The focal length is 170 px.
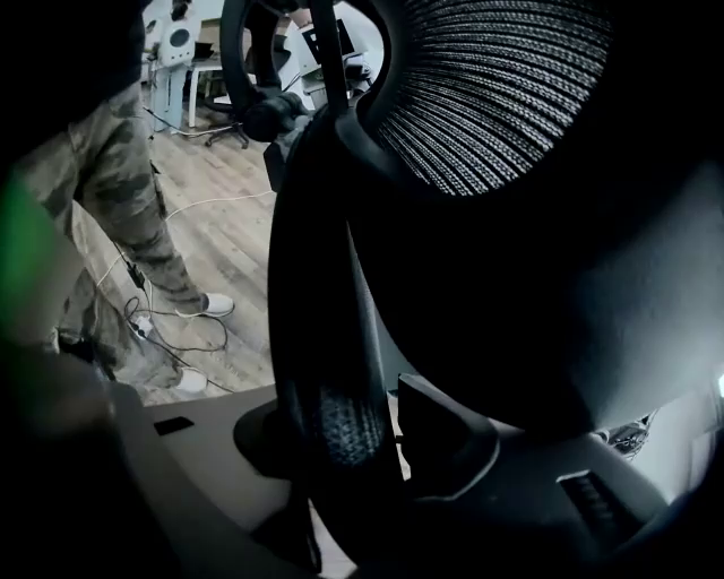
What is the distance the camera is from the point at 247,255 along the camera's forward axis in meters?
0.923

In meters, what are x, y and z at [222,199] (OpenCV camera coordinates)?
(-1.030, -0.650, 0.954)

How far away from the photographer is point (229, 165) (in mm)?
1086

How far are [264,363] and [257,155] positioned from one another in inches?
74.59

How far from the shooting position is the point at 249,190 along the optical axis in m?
1.106

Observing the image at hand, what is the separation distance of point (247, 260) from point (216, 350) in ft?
1.751

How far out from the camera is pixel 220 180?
0.992 m

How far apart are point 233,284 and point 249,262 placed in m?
0.165

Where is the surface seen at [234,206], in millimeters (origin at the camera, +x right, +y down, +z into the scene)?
(-925, -591, 990)

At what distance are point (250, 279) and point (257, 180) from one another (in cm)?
96.3

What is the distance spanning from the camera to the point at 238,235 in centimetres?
93.2

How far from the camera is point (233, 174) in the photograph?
3.538 feet

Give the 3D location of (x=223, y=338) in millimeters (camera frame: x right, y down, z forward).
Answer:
(-699, 252, 697)

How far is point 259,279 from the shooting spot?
2.982 ft

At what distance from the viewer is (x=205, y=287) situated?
0.730 m

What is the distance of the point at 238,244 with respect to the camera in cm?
91.3

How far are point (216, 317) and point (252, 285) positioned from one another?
0.262 metres
